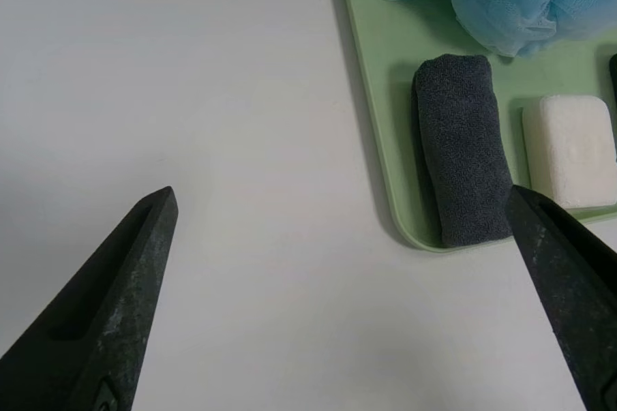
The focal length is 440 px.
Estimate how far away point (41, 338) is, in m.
0.074
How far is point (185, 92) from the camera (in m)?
0.292
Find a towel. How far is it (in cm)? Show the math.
Position in the image: (462, 147)
Opposite edges: (446, 55), (482, 242)
Span in pixels = √((482 − 446)² + (242 − 55)²) = 190 px
True span ≈ 12.6 cm
Depth = focal length × true span ÷ span in pixels = 440 × 12.6 ÷ 190 = 29.2 cm
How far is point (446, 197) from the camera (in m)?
0.288
